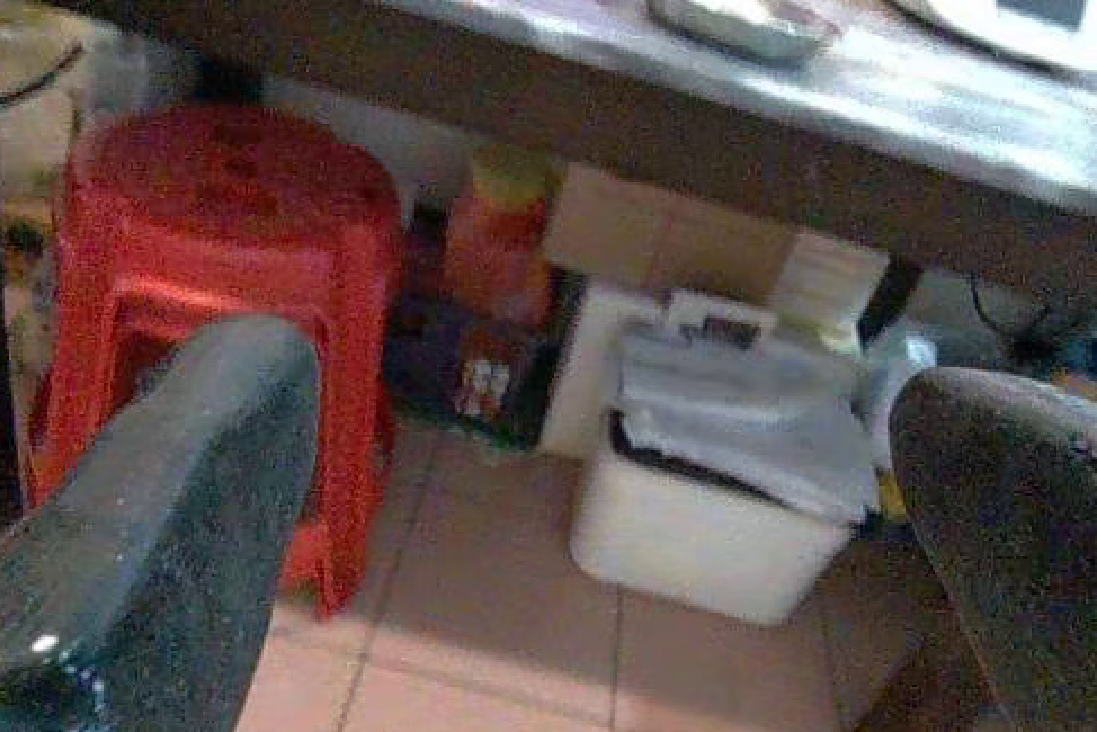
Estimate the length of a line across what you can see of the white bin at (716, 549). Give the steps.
Actual span ≈ 30.4 cm
Opposite edges: (581, 490), (810, 590)
Apparent span = sqrt((810 - 581)^2 + (590 - 490)^2) = 250 px
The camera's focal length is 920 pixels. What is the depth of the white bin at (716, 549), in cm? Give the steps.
Distance = focal length * actual span / apparent span = 920 * 30.4 / 250 = 111.9 cm
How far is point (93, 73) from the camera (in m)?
1.137
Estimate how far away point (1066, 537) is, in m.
0.075
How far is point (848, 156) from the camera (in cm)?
59.9
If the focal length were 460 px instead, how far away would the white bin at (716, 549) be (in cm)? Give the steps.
Distance = focal length * actual span / apparent span = 460 * 30.4 / 250 = 55.9 cm
